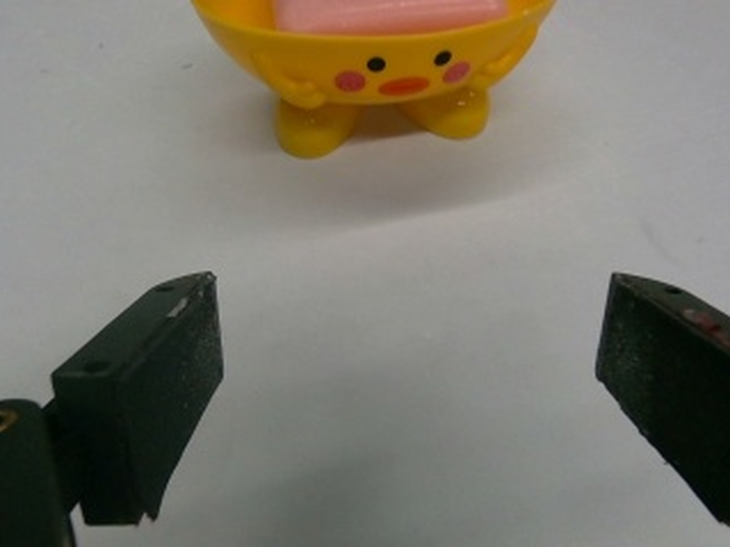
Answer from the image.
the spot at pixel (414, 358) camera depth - 16 cm
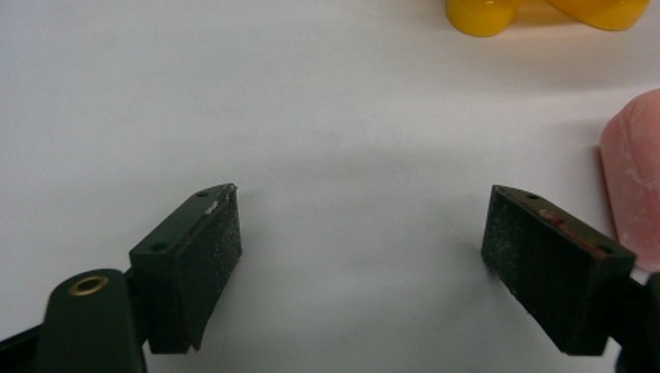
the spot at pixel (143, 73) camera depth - 14 cm
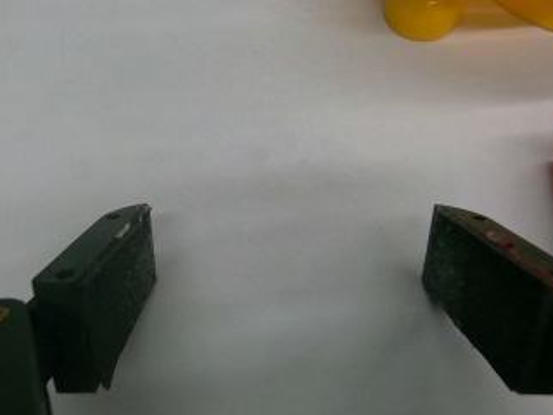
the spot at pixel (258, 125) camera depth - 13 cm
